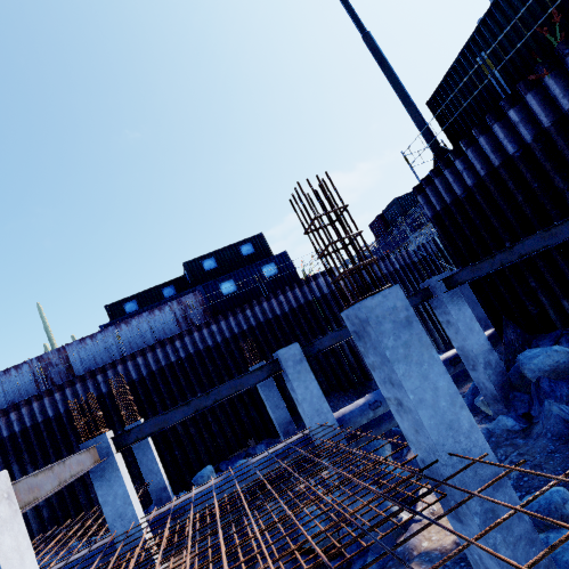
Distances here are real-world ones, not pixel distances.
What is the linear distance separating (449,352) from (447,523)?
19.6 feet

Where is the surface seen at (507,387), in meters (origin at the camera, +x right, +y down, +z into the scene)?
(6.00, 2.83, 10.33)

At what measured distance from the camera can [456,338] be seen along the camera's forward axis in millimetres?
10813

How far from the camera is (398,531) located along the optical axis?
8.67 m

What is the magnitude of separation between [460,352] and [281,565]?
843 cm

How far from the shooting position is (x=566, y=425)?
25.0 ft

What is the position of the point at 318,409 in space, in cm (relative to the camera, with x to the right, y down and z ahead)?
(81, 314, 899)

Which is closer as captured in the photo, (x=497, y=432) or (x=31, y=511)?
(x=497, y=432)

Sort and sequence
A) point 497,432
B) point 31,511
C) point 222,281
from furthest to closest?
point 222,281
point 31,511
point 497,432

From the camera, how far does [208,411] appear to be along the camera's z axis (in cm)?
1730

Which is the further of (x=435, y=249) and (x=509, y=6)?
(x=435, y=249)

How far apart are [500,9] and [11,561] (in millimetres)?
14799

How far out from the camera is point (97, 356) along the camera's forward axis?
19084mm

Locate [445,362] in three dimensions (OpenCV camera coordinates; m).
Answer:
(5.22, 2.61, 12.41)

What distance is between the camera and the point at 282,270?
75.7ft

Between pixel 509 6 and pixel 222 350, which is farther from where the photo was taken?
pixel 222 350

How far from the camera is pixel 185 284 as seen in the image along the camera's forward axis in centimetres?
2643

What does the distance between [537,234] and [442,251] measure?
21002 millimetres

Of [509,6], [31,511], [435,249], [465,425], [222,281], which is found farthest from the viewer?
[435,249]

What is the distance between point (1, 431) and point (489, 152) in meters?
21.4

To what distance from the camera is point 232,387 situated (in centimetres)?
894

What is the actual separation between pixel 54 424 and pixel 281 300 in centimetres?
1250

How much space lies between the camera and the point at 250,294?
72.7ft
